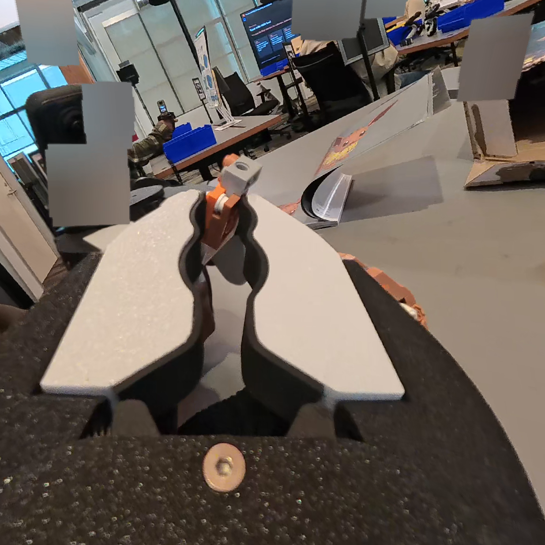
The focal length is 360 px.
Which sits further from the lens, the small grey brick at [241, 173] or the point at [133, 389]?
the small grey brick at [241, 173]
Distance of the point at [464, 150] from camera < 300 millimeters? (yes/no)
no
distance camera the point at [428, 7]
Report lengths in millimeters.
2401 millimeters
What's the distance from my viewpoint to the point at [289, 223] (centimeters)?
11.0 centimeters
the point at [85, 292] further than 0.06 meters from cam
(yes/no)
yes
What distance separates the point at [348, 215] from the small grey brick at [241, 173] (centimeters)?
28.9 centimeters
